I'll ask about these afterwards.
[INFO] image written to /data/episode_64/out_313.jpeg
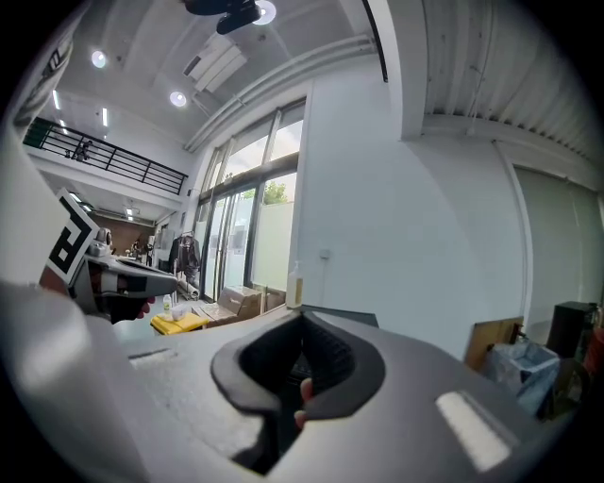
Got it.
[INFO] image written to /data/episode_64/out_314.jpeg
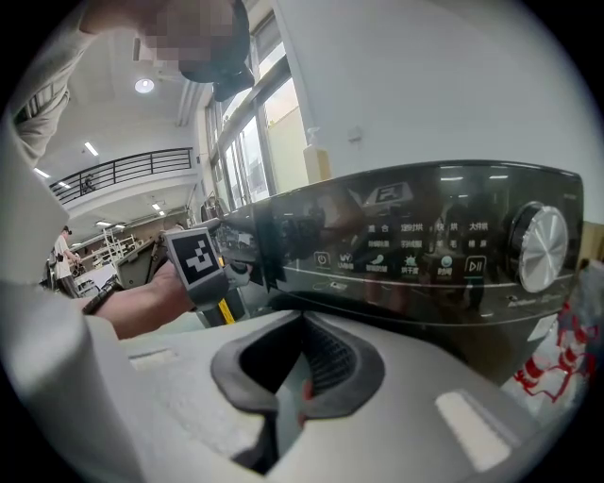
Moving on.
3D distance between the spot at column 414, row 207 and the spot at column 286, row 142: 1.8 meters
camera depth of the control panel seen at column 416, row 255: 0.1 meters
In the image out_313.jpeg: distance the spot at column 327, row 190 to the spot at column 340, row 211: 0.3 meters
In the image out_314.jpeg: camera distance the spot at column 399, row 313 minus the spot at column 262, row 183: -1.9 meters
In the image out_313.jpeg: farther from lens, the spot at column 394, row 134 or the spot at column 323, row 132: The spot at column 323, row 132
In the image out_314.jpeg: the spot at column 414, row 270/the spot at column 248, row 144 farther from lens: The spot at column 248, row 144
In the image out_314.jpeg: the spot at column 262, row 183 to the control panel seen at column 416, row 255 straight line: 2.2 meters
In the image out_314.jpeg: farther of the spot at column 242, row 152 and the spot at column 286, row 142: The spot at column 242, row 152
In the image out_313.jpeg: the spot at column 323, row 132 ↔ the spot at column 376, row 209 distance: 1.2 meters
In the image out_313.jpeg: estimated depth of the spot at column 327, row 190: 1.3 meters
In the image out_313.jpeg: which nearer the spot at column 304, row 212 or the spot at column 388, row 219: The spot at column 388, row 219
